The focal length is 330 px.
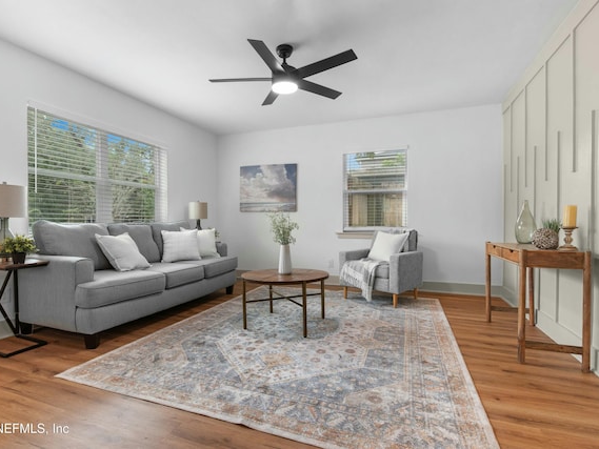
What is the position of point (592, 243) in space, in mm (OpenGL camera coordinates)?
(1917, -124, -2242)

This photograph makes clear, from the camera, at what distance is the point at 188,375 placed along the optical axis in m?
2.06

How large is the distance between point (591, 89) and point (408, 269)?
2.32 metres

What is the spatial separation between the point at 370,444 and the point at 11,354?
2.56m

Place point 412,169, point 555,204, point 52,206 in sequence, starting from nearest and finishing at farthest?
point 555,204
point 52,206
point 412,169

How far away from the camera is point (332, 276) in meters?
5.22

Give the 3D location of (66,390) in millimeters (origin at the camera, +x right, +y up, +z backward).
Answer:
(-1343, -959, -1877)

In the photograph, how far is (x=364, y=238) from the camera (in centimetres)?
500

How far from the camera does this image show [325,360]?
91.4 inches

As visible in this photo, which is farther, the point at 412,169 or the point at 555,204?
the point at 412,169

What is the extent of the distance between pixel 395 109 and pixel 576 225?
285 cm

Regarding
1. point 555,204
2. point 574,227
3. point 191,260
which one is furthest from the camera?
point 191,260

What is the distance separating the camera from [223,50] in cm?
295

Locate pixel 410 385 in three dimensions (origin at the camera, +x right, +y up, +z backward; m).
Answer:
(0.65, -0.95, -1.98)

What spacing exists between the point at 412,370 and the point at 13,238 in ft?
10.1

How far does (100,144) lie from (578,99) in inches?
175

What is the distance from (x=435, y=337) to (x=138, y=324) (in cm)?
271

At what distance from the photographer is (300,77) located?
283 centimetres

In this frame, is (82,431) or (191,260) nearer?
(82,431)

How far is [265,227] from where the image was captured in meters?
5.58

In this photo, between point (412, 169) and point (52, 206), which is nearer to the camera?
point (52, 206)

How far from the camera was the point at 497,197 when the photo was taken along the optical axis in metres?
4.45

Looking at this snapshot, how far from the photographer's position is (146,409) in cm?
170
